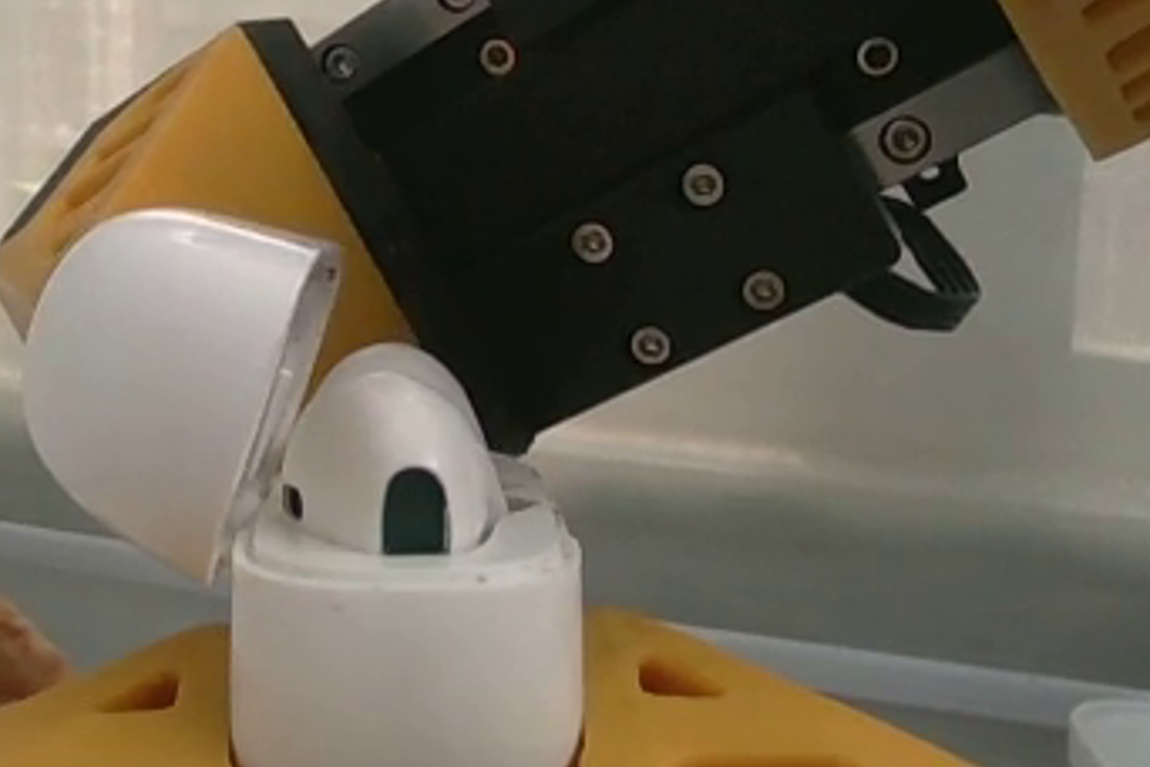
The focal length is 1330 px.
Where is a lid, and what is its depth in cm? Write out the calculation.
Location: (179, 321)
Edges: (114, 529), (211, 218)
Span in the image = sqrt((211 - 114)^2 + (529 - 218)^2) = 326 px
Real span: about 2.3 cm
Depth = focal length * real span / span in the image = 1330 * 2.3 / 326 = 9.4 cm
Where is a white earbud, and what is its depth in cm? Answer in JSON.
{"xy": [388, 472], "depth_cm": 7.9}
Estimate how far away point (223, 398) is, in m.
0.086
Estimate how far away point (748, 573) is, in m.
0.785
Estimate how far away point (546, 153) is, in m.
0.169
